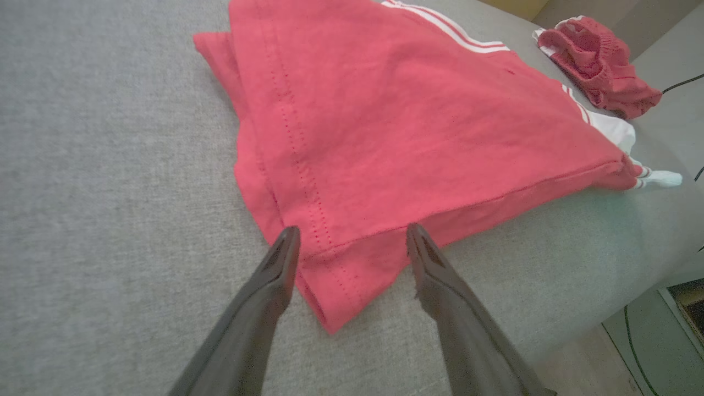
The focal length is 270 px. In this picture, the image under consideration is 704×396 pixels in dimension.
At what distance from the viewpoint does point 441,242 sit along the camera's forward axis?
132mm

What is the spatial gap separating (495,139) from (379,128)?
0.060 metres

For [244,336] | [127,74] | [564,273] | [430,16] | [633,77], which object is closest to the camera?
[244,336]

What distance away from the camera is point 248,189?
0.366 ft

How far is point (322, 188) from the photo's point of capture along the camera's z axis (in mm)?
115

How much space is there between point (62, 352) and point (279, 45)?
139 mm

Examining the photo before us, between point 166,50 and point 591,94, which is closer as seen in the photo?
point 166,50

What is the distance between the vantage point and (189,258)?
4.32 inches

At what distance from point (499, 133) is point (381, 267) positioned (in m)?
0.089

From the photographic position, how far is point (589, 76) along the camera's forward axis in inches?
13.02

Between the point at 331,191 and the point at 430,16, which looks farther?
the point at 430,16

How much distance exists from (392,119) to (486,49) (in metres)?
0.221

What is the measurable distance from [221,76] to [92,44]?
76 mm

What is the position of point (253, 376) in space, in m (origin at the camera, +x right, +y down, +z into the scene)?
(-0.023, 0.039, 0.062)

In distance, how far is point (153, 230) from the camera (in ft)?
0.355

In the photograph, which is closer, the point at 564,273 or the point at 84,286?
the point at 84,286

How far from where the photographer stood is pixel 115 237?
0.336 feet

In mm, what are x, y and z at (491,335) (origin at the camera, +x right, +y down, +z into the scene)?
(32, 29, 61)

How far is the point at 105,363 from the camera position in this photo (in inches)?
3.52

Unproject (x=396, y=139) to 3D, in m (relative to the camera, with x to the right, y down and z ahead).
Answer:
(0.020, -0.032, 0.122)

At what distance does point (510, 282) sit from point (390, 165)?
12.1cm

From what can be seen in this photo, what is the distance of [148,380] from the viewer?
0.304 ft

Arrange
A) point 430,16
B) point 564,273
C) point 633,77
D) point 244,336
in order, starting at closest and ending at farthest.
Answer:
point 244,336, point 564,273, point 430,16, point 633,77
